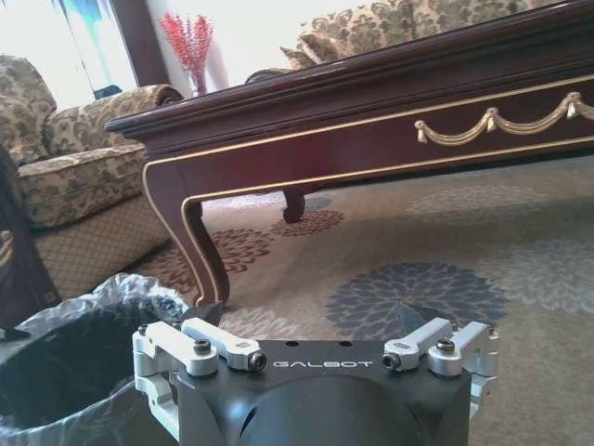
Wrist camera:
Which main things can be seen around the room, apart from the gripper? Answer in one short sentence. There is a dark wooden table, patterned sofas, a carpet, a plastic-lined bin, and a vase with red sprigs.
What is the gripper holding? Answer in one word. Nothing
So how far away from us is the point at x=211, y=137 in this picture? Tell me briefly. It's about 0.74 metres away.
Distance of the point at x=588, y=153 relative to the point at x=290, y=224? Tell me briefly. About 1.31 metres, straight-line.
Need depth of the trash bin seen at x=74, y=363 from the camera. Tell me briefly. The depth is 0.44 metres.
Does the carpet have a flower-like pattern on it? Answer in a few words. Yes, it does.
What distance separates the point at x=136, y=264 from the trash bin seen at x=74, y=363? Tell me briefly. I'd say 1.04 metres.
